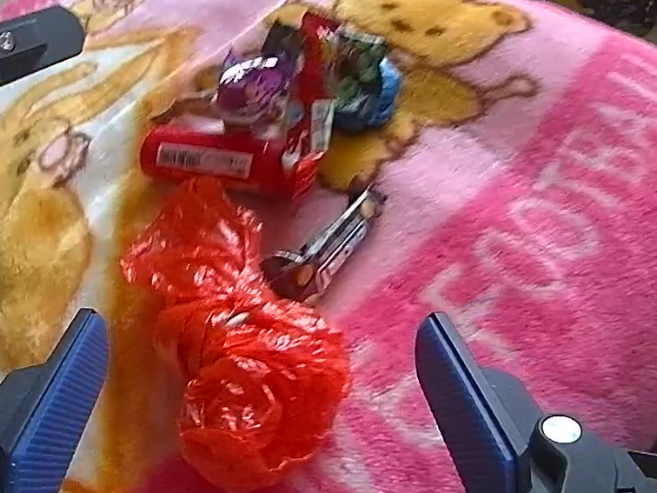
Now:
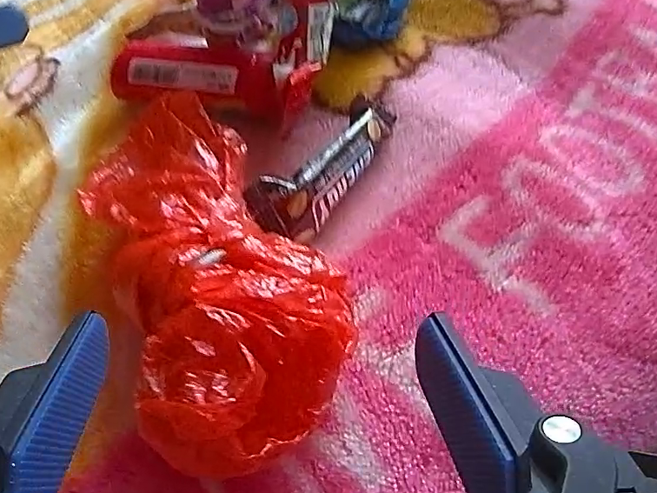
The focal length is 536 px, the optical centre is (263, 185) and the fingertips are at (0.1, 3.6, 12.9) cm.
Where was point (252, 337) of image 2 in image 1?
[271, 380]
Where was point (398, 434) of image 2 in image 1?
[386, 456]
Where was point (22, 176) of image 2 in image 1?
[61, 244]
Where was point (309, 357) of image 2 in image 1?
[315, 395]
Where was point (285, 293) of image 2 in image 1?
[296, 346]
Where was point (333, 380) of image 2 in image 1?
[333, 413]
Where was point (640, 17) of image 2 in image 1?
[604, 94]
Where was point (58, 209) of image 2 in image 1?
[98, 275]
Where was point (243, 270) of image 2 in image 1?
[264, 329]
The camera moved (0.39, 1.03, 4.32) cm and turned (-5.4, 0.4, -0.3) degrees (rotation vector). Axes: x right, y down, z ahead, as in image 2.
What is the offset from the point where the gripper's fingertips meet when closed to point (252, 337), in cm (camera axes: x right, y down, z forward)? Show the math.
In image 1: (271, 380)
Lens distortion: too large to triangulate
Estimated depth: about 12.7 cm
Right of the camera = (x - centre x) * depth / focal length = (252 - 263) * 12.7 / 536 = -0.3 cm
Down from the camera = (y - centre y) * depth / focal length = (337 - 185) * 12.7 / 536 = 3.6 cm
From the fingertips = (right, down, depth) - fingertips = (-0.3, 3.6, 12.7) - (0.1, 3.6, 12.9) = (-0.4, 0.0, -0.2) cm
Between the fingers? yes
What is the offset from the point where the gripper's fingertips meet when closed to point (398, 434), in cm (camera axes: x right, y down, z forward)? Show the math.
In image 1: (386, 456)
Lens distortion: too large to triangulate
Estimated depth: about 14.6 cm
Right of the camera: about 4.1 cm
Down from the camera: about 7.5 cm
From the fingertips = (right, down, depth) - fingertips = (4.1, 7.5, 14.6) - (0.1, 3.6, 12.9) = (4.0, 3.9, 1.7) cm
Between the fingers? no
